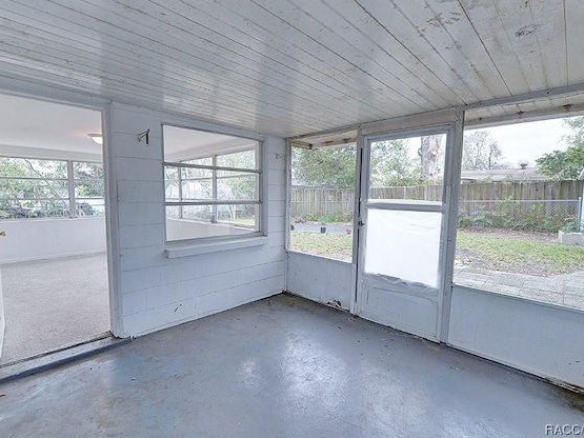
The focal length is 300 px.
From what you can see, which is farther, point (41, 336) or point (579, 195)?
point (41, 336)

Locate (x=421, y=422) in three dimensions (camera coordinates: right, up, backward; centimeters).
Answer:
(81, -128, -190)

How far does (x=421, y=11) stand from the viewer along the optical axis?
1324 millimetres

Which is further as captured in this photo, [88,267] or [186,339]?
[88,267]

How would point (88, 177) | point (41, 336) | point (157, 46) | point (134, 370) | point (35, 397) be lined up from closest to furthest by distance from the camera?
point (157, 46) → point (35, 397) → point (134, 370) → point (41, 336) → point (88, 177)

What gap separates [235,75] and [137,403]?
2.32 metres

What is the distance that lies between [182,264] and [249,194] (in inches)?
52.5

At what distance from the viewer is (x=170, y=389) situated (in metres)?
2.15

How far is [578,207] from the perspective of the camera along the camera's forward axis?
7.55 ft

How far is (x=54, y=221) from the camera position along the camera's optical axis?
6.20m

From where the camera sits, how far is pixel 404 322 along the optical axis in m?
3.20

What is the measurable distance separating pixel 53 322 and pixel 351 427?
3153 mm

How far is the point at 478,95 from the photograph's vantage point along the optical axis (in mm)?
2457

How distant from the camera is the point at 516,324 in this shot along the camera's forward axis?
98.7 inches

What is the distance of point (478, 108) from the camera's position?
8.76 ft

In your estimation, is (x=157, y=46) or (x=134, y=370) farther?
(x=134, y=370)

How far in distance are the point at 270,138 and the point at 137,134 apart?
69.1 inches

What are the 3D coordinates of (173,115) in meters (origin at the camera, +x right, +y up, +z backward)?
(-1.24, 1.08, -3.07)

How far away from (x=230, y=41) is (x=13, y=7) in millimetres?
945

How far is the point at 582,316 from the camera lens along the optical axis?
2.23 metres

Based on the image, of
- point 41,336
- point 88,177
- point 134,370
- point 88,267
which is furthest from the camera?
point 88,177

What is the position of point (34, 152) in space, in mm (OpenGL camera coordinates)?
(-5373, 1393, -6081)

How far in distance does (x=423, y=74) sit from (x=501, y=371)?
7.93 feet
